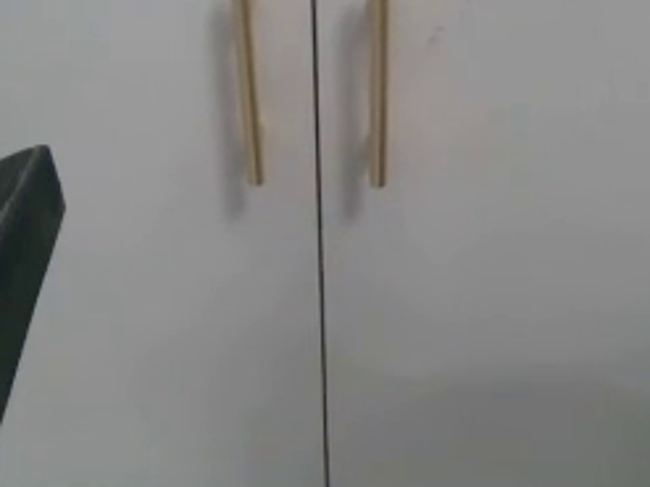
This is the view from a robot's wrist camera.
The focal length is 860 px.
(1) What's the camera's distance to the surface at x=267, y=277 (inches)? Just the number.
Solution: 24.9
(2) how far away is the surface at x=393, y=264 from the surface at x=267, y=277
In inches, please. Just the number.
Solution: 3.7
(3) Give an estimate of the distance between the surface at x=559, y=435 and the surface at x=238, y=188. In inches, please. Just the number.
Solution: 14.0
